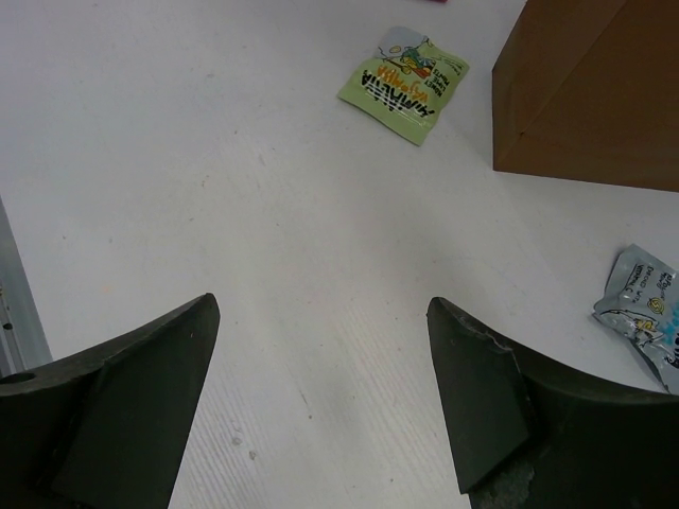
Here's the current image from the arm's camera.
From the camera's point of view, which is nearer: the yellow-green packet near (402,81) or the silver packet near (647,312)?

The silver packet.

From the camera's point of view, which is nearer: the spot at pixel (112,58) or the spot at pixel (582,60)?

The spot at pixel (582,60).

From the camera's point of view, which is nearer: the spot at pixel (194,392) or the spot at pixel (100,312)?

The spot at pixel (194,392).

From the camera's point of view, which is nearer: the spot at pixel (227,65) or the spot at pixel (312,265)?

The spot at pixel (312,265).

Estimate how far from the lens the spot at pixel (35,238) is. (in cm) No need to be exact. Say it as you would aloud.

Thirty-four centimetres.

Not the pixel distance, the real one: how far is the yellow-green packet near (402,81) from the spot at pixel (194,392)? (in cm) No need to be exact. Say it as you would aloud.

Thirty-four centimetres.

